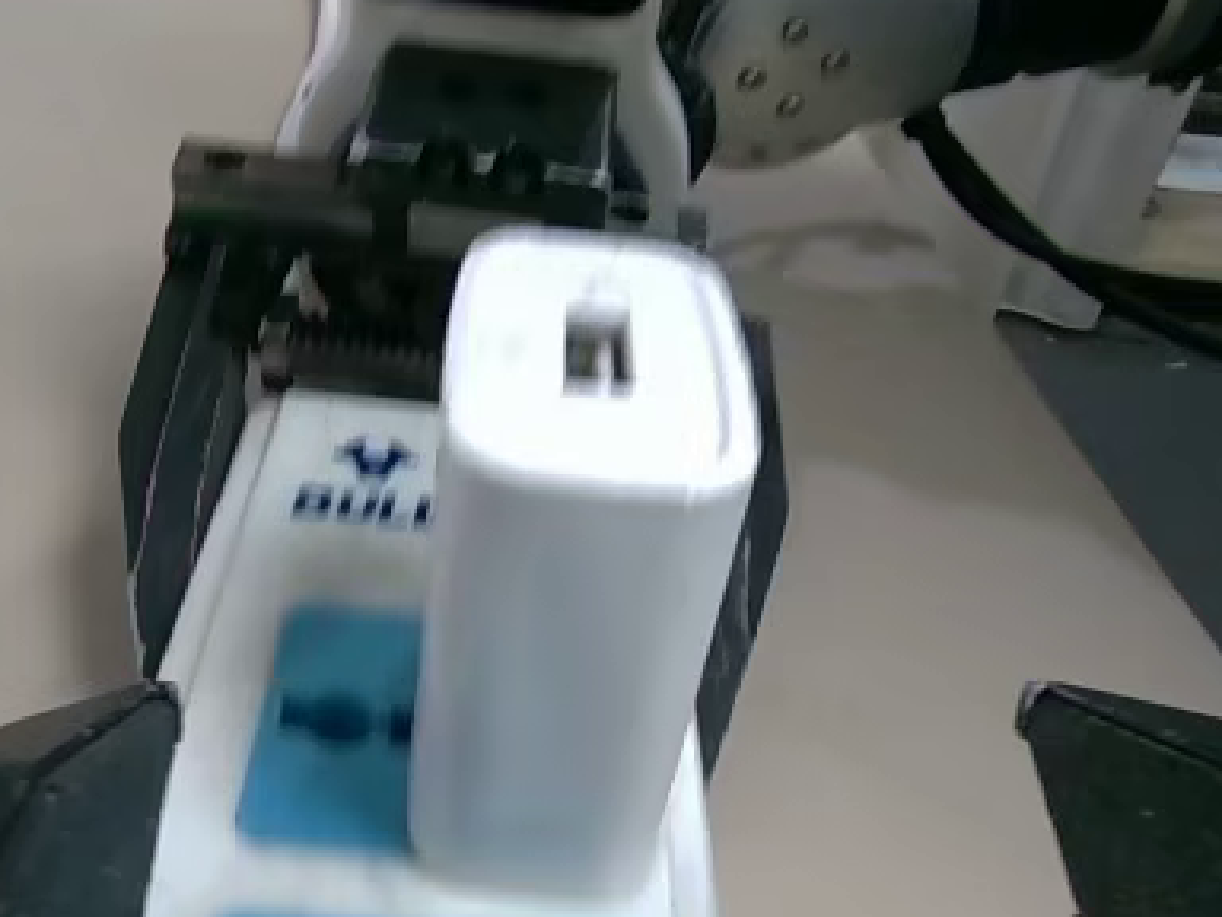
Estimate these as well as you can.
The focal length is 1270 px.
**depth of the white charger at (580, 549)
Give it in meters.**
Approx. 0.094 meters

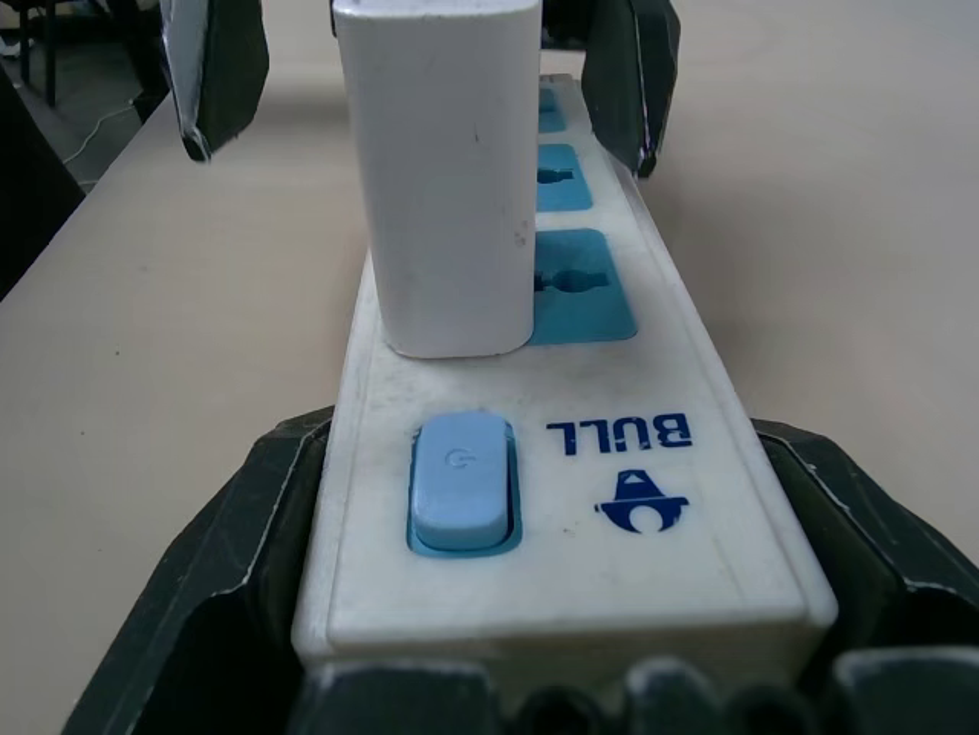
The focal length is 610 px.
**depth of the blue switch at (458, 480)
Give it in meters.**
Approx. 0.069 meters

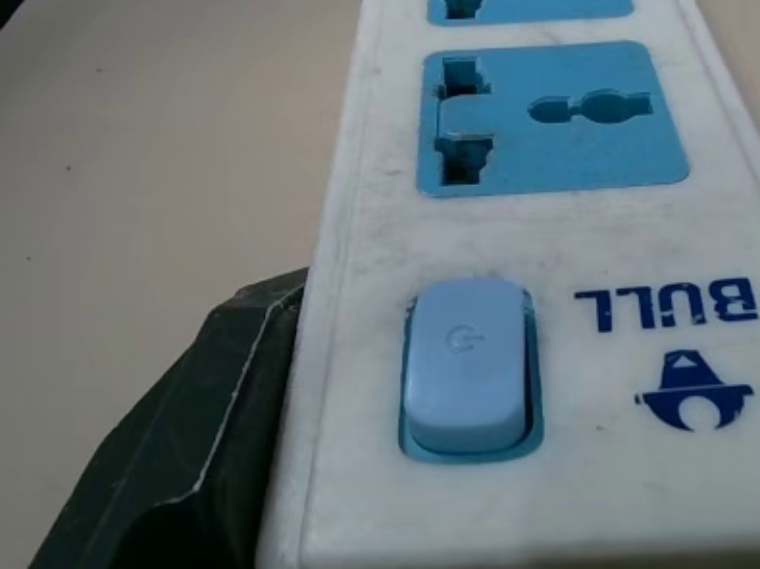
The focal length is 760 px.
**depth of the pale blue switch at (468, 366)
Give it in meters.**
Approx. 0.067 meters

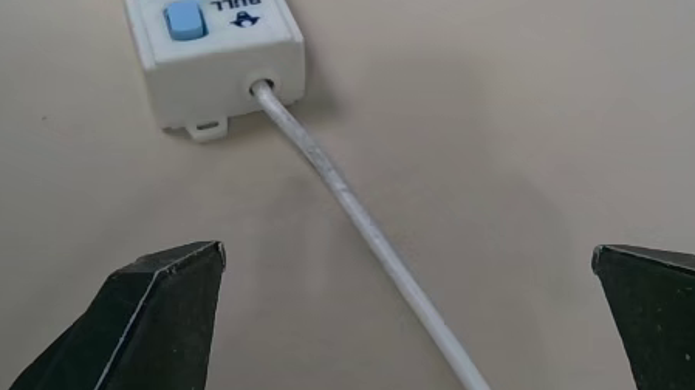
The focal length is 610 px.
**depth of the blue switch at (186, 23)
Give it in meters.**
Approx. 0.216 meters

